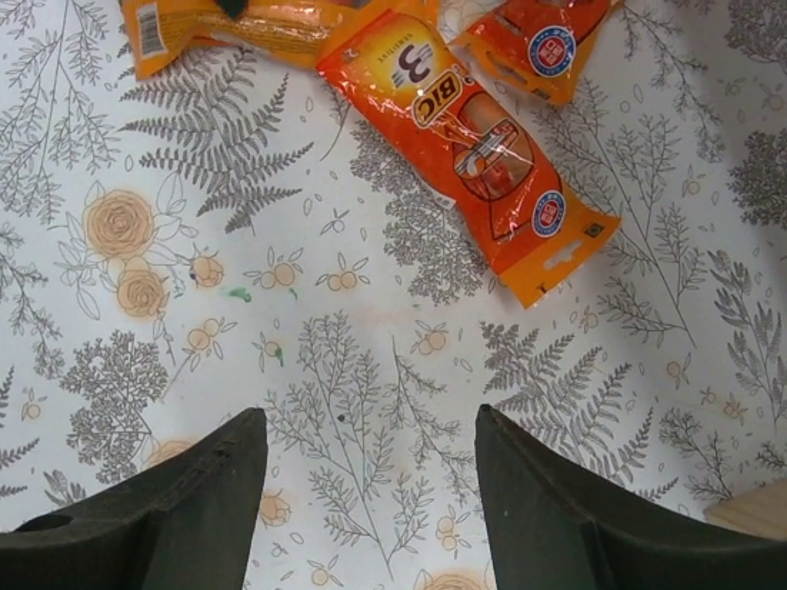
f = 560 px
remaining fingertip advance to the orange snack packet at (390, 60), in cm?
22.0 cm.
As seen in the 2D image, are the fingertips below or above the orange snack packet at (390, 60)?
Below.
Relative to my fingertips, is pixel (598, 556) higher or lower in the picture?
Lower.
